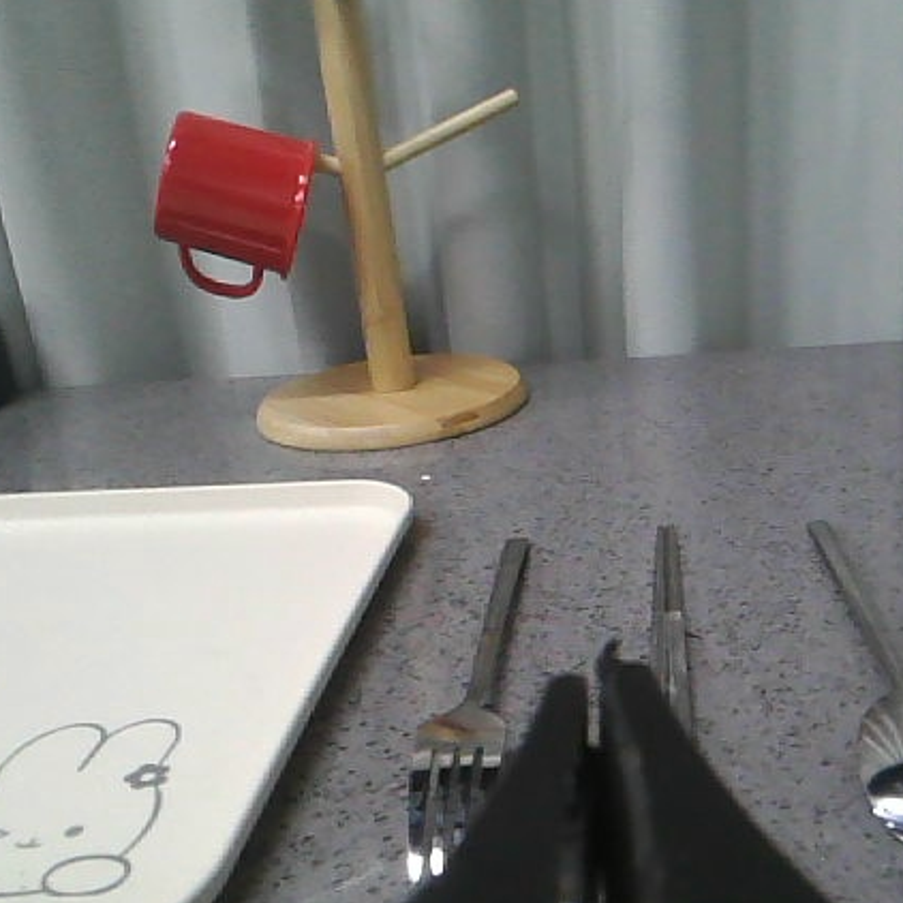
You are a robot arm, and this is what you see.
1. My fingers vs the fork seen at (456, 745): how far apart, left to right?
0.036 m left
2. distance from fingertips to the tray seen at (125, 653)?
around 0.284 m
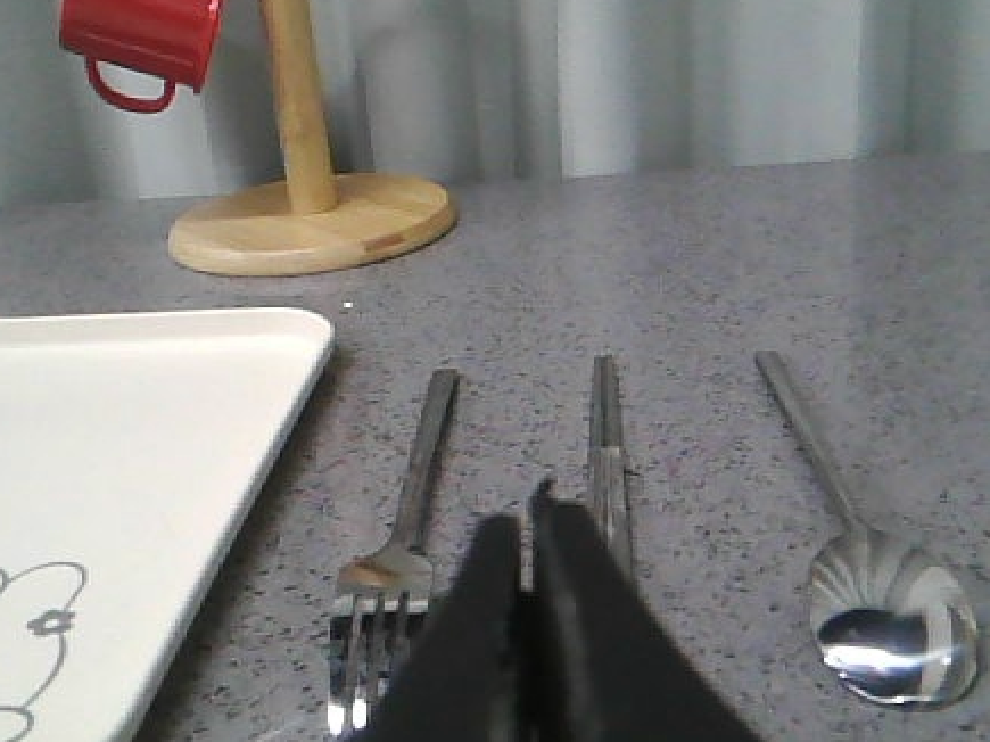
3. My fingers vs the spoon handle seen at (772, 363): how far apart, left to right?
0.089 m right
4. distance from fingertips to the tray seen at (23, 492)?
around 0.285 m
